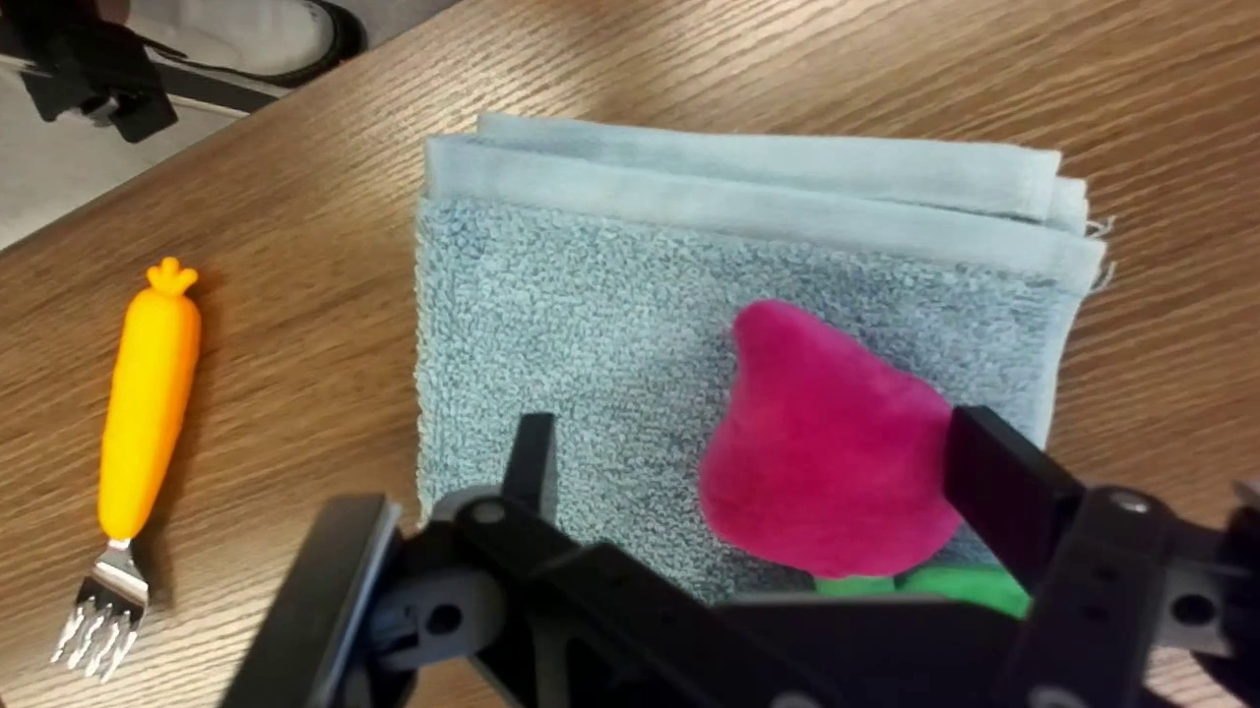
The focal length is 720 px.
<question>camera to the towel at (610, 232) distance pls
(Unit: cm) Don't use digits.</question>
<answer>twenty centimetres</answer>
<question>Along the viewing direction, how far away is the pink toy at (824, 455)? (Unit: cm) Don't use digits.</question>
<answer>sixteen centimetres</answer>
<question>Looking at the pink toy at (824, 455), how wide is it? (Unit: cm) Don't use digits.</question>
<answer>five centimetres</answer>
